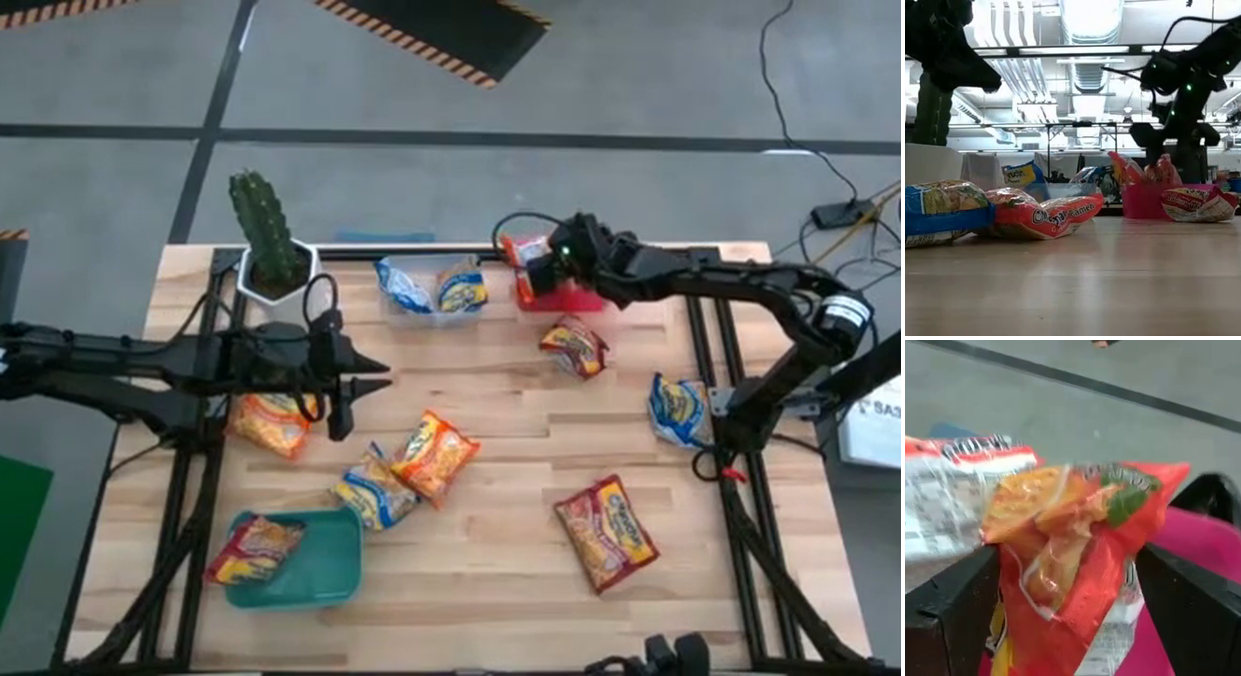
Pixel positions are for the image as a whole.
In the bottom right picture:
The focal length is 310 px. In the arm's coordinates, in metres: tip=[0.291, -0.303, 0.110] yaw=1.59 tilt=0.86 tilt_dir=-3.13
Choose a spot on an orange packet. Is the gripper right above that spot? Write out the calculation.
Orange packet: pixel (1067, 559)
Going straight down, the gripper lands at: (1075, 559)
Error right in the picture ≈ -0.004 m
Error up in the picture ≈ -0.003 m
Picture right, in the arm's axes = (cos(yaw), sin(yaw)) = (cos(1.59), sin(1.59)) = (-0.019, 1.000)
Picture up, in the arm's axes = (-sin(yaw), cos(yaw)) = (-1.000, -0.019)
Move = error right × picture right + error up × picture up = -0.004 × (-0.019, 1.000) + (-0.003) × (-1.000, -0.019) = (0.003, -0.004) m
Target = tip + move = (0.291, -0.303) + (0.003, -0.004) = (0.294, -0.307) m
Length of the move = √(0.003² + (-0.004)²) = 0.005 m
Lined up (within 0.02 m)? 0.005 < 0.02, so yes
